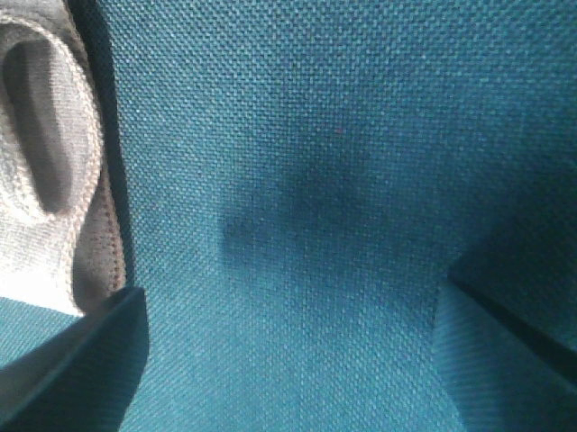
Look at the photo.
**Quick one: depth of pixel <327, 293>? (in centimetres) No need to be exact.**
The camera is 14 centimetres from pixel <327, 293>.

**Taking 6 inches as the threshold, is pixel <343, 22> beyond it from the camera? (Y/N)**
N

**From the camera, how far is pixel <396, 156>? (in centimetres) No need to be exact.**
About 12 centimetres from the camera.

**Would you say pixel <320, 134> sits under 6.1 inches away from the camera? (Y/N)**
Y

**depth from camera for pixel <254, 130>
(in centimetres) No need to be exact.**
That's 13 centimetres.

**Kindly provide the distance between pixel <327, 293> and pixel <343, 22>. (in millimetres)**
Estimated: 77 millimetres.

